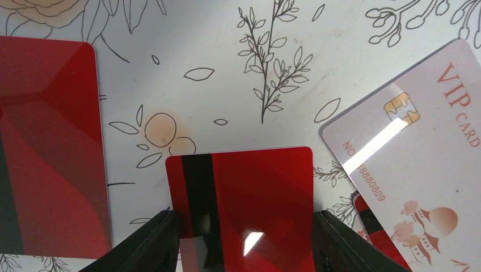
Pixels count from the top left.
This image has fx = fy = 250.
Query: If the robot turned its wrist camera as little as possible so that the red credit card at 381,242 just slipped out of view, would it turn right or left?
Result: left
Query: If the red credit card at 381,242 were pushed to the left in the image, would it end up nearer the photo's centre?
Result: yes
